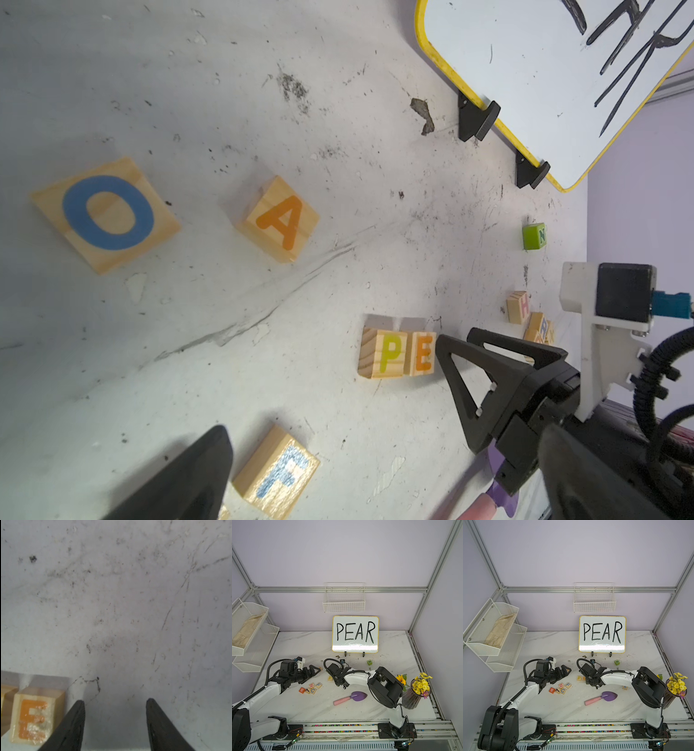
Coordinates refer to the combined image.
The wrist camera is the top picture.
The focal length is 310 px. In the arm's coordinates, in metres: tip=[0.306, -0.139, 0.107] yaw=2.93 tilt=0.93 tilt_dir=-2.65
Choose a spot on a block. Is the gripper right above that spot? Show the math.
Block: at (280, 220)
Spot straight below the gripper: (263, 384)
Error right in the picture: about 0.000 m
Error up in the picture: about 0.078 m
Picture right, in the arm's axes = (cos(yaw), sin(yaw)) = (cos(2.93), sin(2.93)) = (-0.978, 0.210)
Picture up, in the arm's axes = (-sin(yaw), cos(yaw)) = (-0.210, -0.978)
Move = error right * picture right + error up * picture up = 0.000 * (-0.978, 0.210) + 0.078 * (-0.210, -0.978) = (-0.016, -0.076) m
New position = tip + move = (0.306, -0.139) + (-0.016, -0.076) = (0.290, -0.215) m
Distance to move = sqrt((-0.016)^2 + (-0.076)^2) = 0.078 m
Lined up (within 0.02 m)? 0.078 >= 0.02, so no
